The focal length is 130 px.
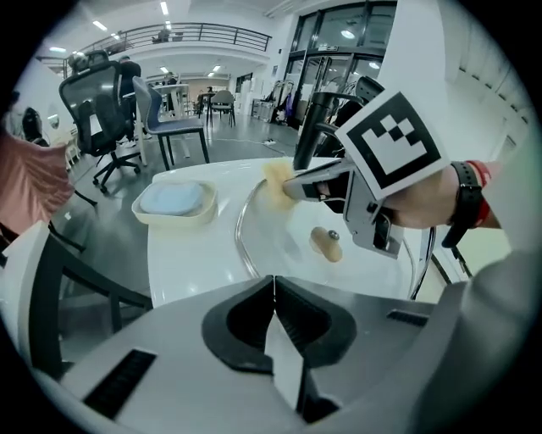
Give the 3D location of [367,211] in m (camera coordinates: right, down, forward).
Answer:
(0.085, -0.004, 0.097)

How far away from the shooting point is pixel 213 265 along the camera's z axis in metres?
0.118

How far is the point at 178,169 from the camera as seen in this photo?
0.199 m

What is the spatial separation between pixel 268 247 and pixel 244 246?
4.5 cm

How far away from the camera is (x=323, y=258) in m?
0.199

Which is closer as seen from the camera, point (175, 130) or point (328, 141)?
point (175, 130)

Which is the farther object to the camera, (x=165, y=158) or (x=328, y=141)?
(x=328, y=141)

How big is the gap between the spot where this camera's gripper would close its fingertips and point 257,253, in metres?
0.051

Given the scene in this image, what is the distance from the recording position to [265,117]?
3.432 m

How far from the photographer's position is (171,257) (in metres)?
0.111

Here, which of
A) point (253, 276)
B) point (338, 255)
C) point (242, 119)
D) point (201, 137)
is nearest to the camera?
point (253, 276)

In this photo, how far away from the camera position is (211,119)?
2.280m

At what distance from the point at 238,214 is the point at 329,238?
0.495ft

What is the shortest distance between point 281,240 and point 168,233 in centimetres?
15.3

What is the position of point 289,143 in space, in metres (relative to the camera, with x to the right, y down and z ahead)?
(0.324, -1.336, 2.152)

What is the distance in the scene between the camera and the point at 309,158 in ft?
0.884

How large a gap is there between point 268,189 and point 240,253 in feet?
0.451

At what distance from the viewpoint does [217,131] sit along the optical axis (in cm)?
198.7

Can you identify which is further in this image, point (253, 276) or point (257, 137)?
point (257, 137)

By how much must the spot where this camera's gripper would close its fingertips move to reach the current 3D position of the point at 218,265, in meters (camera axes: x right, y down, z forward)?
(-0.062, -0.003, 0.010)

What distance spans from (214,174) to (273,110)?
436.5 cm

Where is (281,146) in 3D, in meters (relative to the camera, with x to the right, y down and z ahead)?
(0.167, -1.170, 1.971)

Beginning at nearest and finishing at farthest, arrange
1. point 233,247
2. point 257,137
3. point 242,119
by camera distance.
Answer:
point 233,247, point 257,137, point 242,119

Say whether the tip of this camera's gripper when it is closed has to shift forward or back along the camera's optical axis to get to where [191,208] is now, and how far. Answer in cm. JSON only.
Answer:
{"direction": "forward", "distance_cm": 2.5}

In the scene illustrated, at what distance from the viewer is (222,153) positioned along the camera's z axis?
4.681ft

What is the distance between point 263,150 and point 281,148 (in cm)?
35.3

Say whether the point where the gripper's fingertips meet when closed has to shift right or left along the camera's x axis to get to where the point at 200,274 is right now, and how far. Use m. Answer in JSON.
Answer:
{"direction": "left", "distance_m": 0.078}
